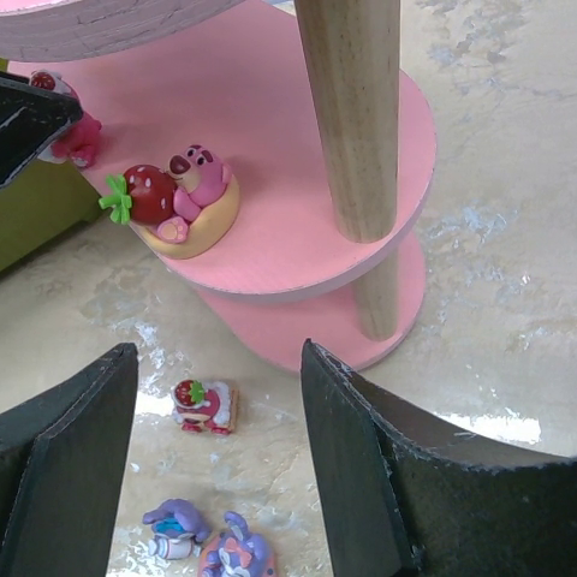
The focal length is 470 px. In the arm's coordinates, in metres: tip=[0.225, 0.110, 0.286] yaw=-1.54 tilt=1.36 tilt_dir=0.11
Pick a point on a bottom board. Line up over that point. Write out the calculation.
Bottom board: at (274, 329)
Where the gripper would land: (331, 464)
Offset right in the image ≈ -0.034 m
Offset up in the image ≈ 0.109 m
Image right, in the arm's axes = (cos(yaw), sin(yaw)) = (cos(-1.54), sin(-1.54)) = (0.031, -1.000)
Image up, in the arm's axes = (-sin(yaw), cos(yaw)) = (1.000, 0.031)
Move = offset right * image right + offset up * image up = -0.034 * (0.031, -1.000) + 0.109 * (1.000, 0.031) = (0.108, 0.037) m
Goal = tip + move = (0.225, 0.110) + (0.108, 0.037) = (0.333, 0.147) m
Distance to move = sqrt(0.108^2 + 0.037^2) = 0.114 m
Already lined up (within 0.02 m)? 0.114 >= 0.02, so no
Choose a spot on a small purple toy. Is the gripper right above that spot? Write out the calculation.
Small purple toy: at (178, 523)
Where the gripper would land: (331, 464)
Offset right in the image ≈ -0.107 m
Offset up in the image ≈ -0.044 m
Image right, in the arm's axes = (cos(yaw), sin(yaw)) = (cos(-1.54), sin(-1.54)) = (0.031, -1.000)
Image up, in the arm's axes = (-sin(yaw), cos(yaw)) = (1.000, 0.031)
Move = offset right * image right + offset up * image up = -0.107 * (0.031, -1.000) + (-0.044) * (1.000, 0.031) = (-0.047, 0.106) m
Goal = tip + move = (0.225, 0.110) + (-0.047, 0.106) = (0.178, 0.216) m
Distance to move = sqrt((-0.047)^2 + 0.106^2) = 0.116 m
Lined up (within 0.02 m)? 0.116 >= 0.02, so no
